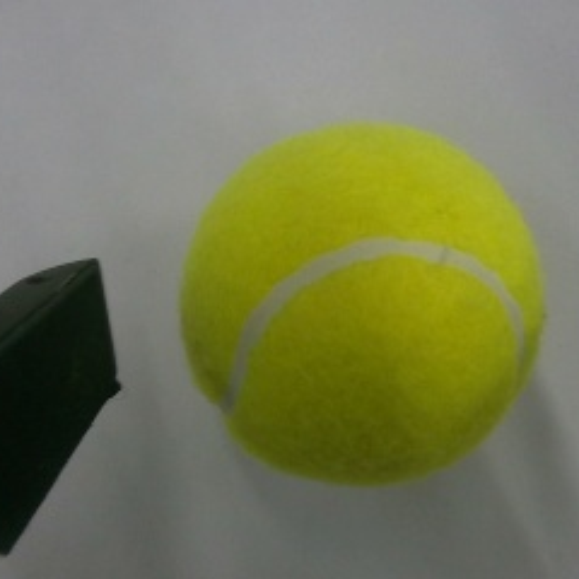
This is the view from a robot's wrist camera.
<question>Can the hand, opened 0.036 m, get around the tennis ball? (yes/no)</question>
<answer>no</answer>
